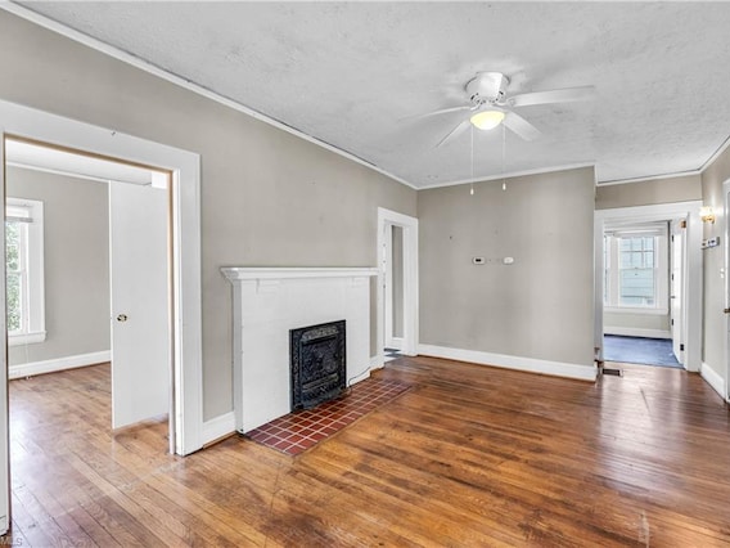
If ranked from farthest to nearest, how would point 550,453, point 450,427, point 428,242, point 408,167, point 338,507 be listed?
point 428,242 → point 408,167 → point 450,427 → point 550,453 → point 338,507

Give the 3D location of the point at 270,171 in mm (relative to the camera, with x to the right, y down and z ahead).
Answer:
(-843, -922, 3270)

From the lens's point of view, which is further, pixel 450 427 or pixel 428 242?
pixel 428 242

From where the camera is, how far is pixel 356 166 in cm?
438

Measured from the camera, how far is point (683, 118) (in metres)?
3.03

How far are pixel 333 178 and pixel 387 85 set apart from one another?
5.05 ft

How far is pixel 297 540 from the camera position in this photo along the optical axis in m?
1.80

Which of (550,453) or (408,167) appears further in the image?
(408,167)

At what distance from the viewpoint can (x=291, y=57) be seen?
228 cm

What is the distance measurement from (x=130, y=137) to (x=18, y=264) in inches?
151

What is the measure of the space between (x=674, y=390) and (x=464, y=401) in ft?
8.13

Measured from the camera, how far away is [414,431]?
2975mm

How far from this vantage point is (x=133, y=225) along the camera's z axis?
3.20 m

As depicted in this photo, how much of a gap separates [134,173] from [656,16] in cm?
546

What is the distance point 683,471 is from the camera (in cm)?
232

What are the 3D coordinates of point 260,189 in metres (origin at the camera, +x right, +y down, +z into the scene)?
(-0.91, -0.74, 3.17)

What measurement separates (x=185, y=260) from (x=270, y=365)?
1.16 m

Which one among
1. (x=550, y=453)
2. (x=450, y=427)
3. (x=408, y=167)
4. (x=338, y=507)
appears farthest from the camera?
(x=408, y=167)

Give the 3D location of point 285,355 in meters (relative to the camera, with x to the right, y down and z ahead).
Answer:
(-0.72, 0.75, 3.32)

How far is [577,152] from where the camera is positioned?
12.8 feet

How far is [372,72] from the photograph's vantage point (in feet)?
7.98

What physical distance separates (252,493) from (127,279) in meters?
2.11

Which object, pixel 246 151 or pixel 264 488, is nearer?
pixel 264 488
